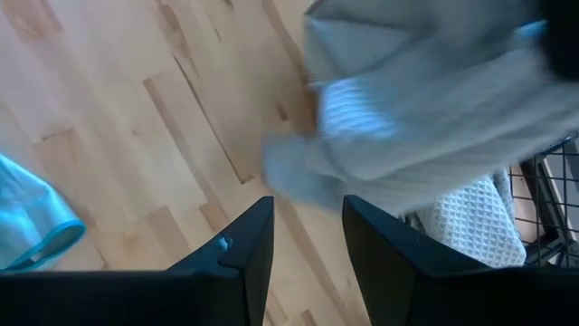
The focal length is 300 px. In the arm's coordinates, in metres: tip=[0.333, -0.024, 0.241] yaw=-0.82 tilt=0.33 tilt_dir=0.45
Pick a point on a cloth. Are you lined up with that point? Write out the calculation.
Cloth: pixel (42, 227)
Spot straight below the gripper: (277, 168)
Offset right in the picture ≈ -0.243 m
Offset up in the picture ≈ -0.059 m
Picture right, in the arm's axes = (cos(yaw), sin(yaw)) = (cos(-0.82), sin(-0.82)) = (0.682, -0.731)
Picture up, in the arm's axes = (-sin(yaw), cos(yaw)) = (0.731, 0.682)
Move = offset right × picture right + offset up × picture up = -0.243 × (0.682, -0.731) + (-0.059) × (0.731, 0.682) = (-0.209, 0.137) m
New position = tip + move = (0.333, -0.024) + (-0.209, 0.137) = (0.124, 0.113) m
Distance to move = √((-0.209)² + 0.137²) = 0.250 m
Lined up (within 0.02 m)? 0.250 ≥ 0.02, so no
